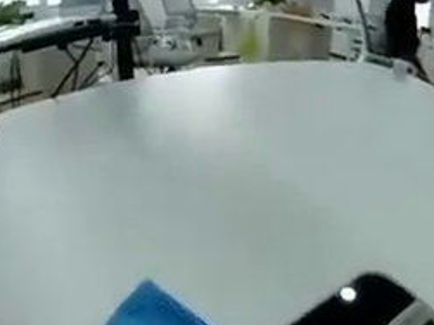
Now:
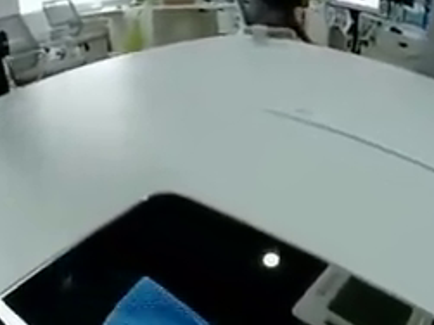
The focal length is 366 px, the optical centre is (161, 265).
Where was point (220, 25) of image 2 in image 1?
[335, 44]
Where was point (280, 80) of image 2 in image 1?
out of view
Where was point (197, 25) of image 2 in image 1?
[313, 39]
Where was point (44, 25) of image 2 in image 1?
[159, 12]
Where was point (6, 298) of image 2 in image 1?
out of view
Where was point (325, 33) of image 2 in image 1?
out of view
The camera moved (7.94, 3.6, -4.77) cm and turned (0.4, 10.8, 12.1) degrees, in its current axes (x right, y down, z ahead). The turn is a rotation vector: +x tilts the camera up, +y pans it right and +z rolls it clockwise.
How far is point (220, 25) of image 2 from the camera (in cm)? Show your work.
Match in image 1: (335, 44)
Lens distortion: too large to triangulate
Depth by eye ≈ 387.5 cm
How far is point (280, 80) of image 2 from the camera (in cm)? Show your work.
Match in image 1: out of view, so can't triangulate
Depth by eye ≈ 48.6 cm
